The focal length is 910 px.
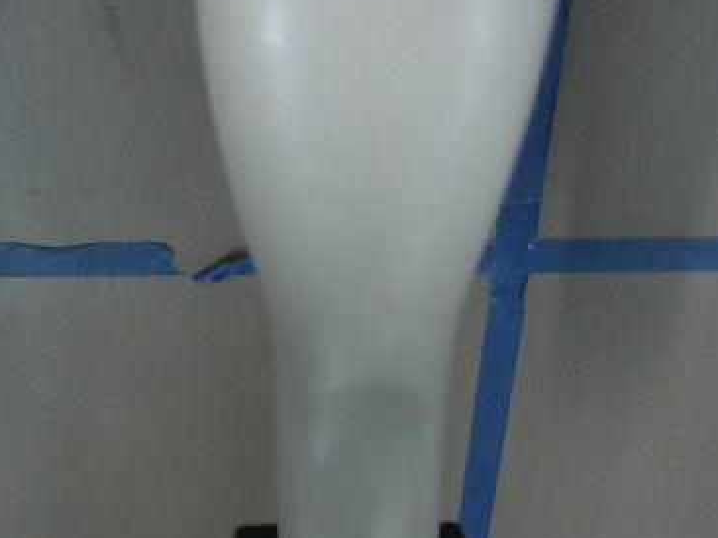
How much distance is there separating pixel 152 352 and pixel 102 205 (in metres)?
0.045

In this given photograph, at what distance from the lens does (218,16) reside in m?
0.102

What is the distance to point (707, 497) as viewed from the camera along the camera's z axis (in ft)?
0.914

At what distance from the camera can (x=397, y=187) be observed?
0.357 ft

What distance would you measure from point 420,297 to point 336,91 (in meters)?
0.031

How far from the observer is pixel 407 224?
0.112 metres

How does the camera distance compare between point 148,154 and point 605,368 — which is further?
point 605,368

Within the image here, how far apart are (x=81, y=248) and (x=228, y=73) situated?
128 millimetres

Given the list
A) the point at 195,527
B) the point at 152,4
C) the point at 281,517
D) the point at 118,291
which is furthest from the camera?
the point at 195,527

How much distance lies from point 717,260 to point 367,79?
0.522ft

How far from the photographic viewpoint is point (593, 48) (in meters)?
0.200

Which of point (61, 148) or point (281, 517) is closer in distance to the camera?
point (281, 517)

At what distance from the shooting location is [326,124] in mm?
104

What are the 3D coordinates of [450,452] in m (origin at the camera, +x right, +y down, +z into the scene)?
(0.026, 0.052, 0.263)

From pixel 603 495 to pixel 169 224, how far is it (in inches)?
6.01

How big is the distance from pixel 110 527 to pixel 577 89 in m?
0.184

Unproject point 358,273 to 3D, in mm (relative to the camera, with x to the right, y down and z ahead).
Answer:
(0, 1, 114)

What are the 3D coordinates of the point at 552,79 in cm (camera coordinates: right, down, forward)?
(4.3, -4.2, 20.3)

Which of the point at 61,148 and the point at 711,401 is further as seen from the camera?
the point at 711,401

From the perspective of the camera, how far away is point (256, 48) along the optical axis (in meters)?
0.101

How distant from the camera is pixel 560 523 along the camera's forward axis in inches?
11.09

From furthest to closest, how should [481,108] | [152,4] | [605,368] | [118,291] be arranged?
1. [605,368]
2. [118,291]
3. [152,4]
4. [481,108]

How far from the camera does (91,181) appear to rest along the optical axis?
21.0 centimetres
